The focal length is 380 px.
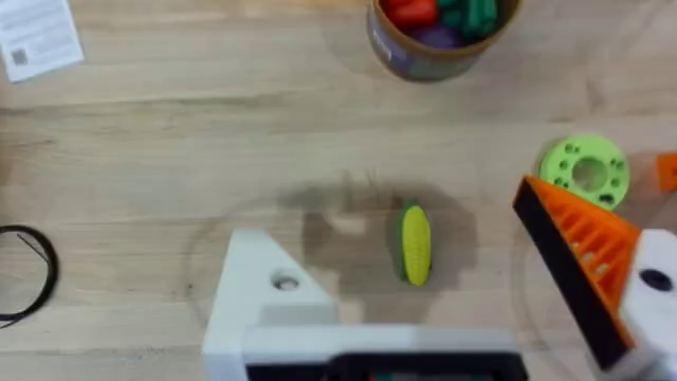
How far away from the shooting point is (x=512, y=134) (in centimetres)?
45.8

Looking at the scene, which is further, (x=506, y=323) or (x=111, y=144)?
(x=111, y=144)

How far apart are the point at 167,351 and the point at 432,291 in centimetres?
29.7

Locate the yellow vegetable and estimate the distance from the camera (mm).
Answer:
(416, 243), 408 mm

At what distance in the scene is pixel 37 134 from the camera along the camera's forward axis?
0.472 meters

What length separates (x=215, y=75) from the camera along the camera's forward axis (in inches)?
18.89

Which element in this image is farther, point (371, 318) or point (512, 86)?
point (512, 86)

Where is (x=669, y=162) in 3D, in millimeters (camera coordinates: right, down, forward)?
(383, -37, 442)

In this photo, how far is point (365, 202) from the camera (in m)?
0.448

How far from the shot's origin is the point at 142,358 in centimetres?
41.9

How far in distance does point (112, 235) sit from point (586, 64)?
60.3 cm

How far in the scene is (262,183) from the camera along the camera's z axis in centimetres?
45.4

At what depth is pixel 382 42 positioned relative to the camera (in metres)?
0.429

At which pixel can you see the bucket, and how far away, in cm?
(439, 38), 41.5 cm

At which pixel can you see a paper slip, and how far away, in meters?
(41, 38), 0.495 meters

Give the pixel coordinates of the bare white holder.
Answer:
(264, 291)

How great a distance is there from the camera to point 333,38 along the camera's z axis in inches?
19.08

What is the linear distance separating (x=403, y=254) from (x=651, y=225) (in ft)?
0.944

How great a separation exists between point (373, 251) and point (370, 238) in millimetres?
15

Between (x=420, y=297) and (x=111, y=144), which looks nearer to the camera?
(x=420, y=297)

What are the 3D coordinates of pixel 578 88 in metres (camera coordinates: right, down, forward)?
(0.294, -0.128, 0.466)
